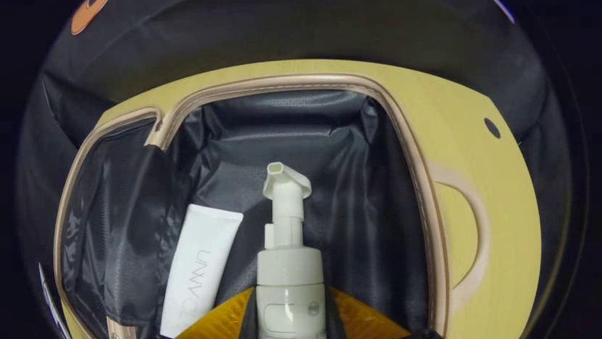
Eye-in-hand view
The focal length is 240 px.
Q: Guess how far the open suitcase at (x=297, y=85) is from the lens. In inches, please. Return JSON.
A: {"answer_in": 9.7}
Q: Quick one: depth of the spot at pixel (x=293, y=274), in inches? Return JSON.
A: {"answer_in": 4.2}
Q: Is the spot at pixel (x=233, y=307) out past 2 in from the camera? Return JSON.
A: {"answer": true}
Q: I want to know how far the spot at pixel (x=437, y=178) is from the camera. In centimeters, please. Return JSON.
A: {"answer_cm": 25.9}
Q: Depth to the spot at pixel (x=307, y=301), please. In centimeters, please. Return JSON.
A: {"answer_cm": 9.7}
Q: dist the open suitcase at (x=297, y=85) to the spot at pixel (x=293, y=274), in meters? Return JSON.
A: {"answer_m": 0.221}
